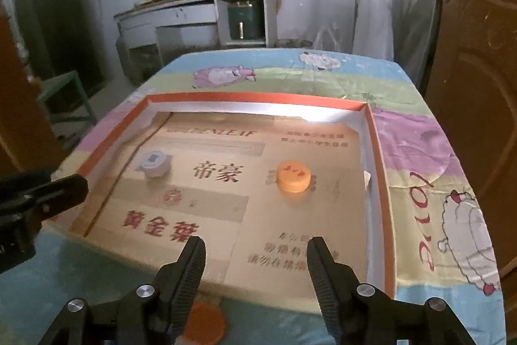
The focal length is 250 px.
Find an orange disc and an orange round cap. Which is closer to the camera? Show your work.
Orange disc: at (204, 323), depth ~ 13.8 cm
Orange round cap: at (294, 176), depth ~ 21.1 cm
Depths: 13.8 < 21.1
Closer: orange disc
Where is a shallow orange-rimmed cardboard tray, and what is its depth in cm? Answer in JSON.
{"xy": [377, 159], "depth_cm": 20.7}
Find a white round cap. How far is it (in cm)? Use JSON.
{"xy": [153, 164], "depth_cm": 23.6}
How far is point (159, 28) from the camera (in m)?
1.520
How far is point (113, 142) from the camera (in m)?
0.271
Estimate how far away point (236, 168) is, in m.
0.240
